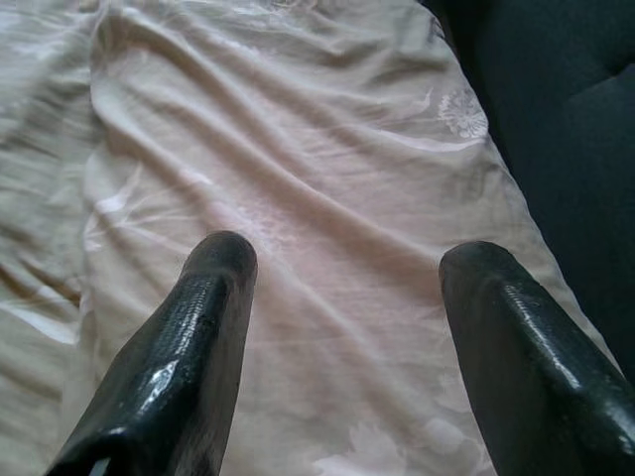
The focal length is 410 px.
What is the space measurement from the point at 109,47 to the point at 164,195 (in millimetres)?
208

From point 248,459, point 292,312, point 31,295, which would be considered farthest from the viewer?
point 31,295

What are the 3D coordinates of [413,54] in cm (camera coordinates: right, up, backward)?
(9.7, 19.2, -41.3)

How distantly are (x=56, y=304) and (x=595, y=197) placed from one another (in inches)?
20.13

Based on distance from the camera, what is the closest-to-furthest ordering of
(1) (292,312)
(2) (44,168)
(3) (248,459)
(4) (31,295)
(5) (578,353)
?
(5) (578,353) → (3) (248,459) → (1) (292,312) → (4) (31,295) → (2) (44,168)

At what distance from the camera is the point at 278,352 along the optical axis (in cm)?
23.6

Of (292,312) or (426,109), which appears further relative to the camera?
(426,109)

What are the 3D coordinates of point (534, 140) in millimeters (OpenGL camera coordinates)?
(275, 126, -506)

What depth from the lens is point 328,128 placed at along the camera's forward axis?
341 millimetres

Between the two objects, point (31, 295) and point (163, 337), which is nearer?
point (163, 337)

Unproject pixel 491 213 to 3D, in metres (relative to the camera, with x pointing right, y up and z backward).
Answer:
(0.147, 0.021, -0.339)

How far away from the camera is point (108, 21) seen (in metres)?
0.37

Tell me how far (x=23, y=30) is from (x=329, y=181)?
1.314 feet

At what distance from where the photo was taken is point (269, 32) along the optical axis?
1.280 ft

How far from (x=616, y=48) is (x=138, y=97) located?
0.48 m

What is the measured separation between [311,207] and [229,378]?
220mm

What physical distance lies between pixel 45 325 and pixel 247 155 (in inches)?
7.95

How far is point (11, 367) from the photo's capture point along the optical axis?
0.928 feet

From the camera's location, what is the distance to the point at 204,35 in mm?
365

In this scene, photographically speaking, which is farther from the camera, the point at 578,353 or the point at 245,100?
the point at 245,100

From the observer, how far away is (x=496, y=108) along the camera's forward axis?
0.59 metres

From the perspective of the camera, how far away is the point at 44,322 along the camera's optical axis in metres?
0.30

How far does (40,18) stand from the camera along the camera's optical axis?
1.479ft
